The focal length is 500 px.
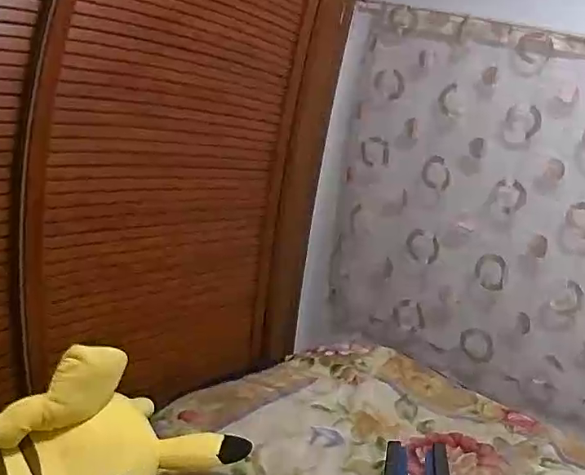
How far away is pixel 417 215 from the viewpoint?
2.15 meters

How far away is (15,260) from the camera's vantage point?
852mm

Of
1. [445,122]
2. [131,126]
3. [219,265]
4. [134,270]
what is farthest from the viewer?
[445,122]

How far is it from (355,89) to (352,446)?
1728mm

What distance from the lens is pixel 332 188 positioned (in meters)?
2.38

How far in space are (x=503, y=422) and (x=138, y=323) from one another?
97.4 cm

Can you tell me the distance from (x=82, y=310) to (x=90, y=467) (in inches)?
15.35

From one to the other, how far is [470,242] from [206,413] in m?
1.39

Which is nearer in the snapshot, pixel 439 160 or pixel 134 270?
pixel 134 270

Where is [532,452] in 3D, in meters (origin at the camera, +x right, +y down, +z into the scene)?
(0.586, 0.529, 1.062)

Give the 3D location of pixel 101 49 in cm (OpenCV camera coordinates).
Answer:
(-37.9, -36.7, 87.4)

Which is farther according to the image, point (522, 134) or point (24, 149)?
point (522, 134)

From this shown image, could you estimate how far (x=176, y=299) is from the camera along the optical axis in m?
1.19

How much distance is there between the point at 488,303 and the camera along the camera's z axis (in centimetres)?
196.3

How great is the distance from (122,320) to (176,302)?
0.530ft

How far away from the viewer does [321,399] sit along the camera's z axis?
3.965 feet

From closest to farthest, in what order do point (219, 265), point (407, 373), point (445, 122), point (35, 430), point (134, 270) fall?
point (35, 430)
point (134, 270)
point (219, 265)
point (407, 373)
point (445, 122)

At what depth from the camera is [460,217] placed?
2.03 m

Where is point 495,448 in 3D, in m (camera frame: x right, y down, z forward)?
(0.492, 0.517, 1.088)

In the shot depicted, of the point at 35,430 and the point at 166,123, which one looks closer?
the point at 35,430

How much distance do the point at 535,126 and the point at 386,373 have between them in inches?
46.93

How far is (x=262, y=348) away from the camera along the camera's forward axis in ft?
4.89

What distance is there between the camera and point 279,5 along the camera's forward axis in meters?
1.21
